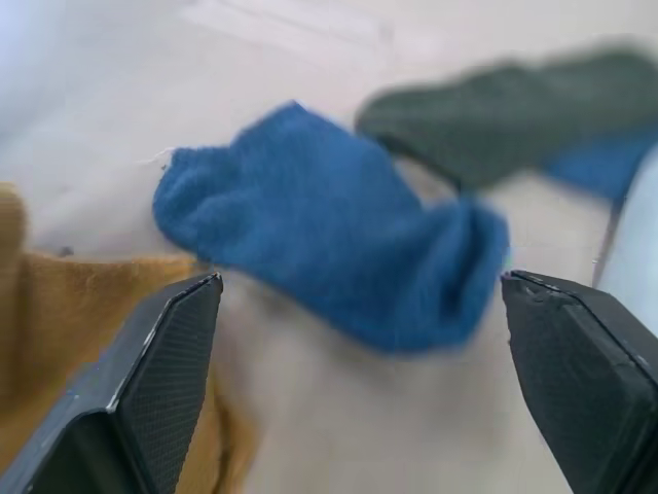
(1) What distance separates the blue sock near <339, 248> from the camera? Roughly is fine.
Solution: roughly 6in
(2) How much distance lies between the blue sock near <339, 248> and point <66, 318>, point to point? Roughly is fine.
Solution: roughly 4in
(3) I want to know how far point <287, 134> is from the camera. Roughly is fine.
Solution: roughly 8in
